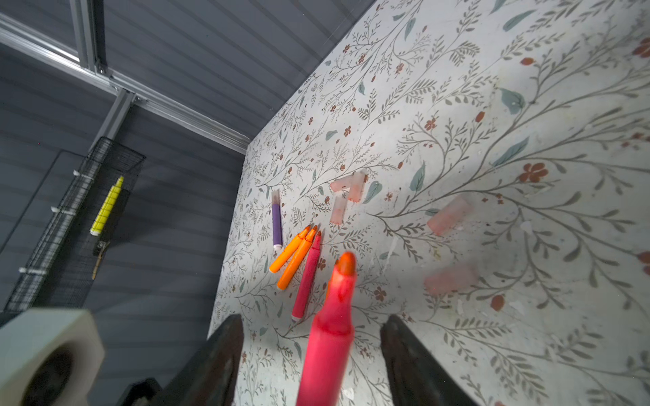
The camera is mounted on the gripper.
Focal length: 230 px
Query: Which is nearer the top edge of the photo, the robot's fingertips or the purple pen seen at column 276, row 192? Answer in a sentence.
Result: The purple pen seen at column 276, row 192 is nearer the top of the photo than the robot's fingertips.
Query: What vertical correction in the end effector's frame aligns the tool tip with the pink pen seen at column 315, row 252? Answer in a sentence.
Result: The up/down move of the end effector in its own frame that lines it up with the pink pen seen at column 315, row 252 is 12.9 centimeters down.
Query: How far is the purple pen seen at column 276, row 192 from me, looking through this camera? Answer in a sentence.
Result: The z-distance from the camera to the purple pen seen at column 276, row 192 is 51.3 centimeters.
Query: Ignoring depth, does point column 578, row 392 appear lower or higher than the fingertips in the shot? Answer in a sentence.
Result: Point column 578, row 392 is lower in the shot.
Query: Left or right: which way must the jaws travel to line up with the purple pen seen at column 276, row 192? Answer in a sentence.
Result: To line up with the purple pen seen at column 276, row 192, the gripper must shift left.
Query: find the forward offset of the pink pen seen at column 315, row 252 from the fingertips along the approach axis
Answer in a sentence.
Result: For the fingertips to be even with the pink pen seen at column 315, row 252, the arm must advance 20.1 centimeters.
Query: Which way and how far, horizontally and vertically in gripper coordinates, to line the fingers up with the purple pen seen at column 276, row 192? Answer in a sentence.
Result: The in-plane displacement from the gripper axis to the purple pen seen at column 276, row 192 amounts to 7.8 centimeters to the left and 13.2 centimeters down.
